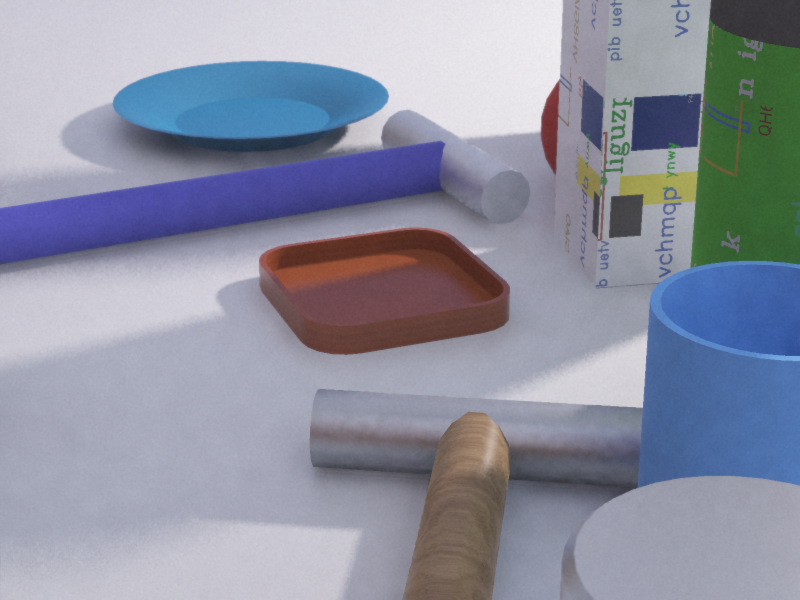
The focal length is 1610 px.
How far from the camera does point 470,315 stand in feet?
2.124

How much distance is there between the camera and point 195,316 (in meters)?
0.669

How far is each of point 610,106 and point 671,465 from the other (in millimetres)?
243

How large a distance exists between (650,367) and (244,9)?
2.530 feet

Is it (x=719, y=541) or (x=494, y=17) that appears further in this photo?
(x=494, y=17)

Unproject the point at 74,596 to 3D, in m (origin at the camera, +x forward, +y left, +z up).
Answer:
(0.481, 0.097, -0.089)

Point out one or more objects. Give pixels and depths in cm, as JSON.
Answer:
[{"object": "hammer", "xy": [471, 466], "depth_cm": 50.1}]

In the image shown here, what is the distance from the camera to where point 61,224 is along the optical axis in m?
0.716

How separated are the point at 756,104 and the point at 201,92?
1.664ft

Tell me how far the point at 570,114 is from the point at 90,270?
0.733 feet

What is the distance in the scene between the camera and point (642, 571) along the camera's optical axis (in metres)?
0.266

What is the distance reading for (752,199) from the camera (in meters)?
0.504

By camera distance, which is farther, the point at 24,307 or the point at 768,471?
the point at 24,307

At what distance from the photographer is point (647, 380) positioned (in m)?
0.463

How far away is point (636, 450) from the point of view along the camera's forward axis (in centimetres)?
52.4

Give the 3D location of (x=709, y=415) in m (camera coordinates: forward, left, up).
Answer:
(0.438, -0.084, -0.031)

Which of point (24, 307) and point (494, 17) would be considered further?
point (494, 17)

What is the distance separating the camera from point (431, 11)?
1.164 meters
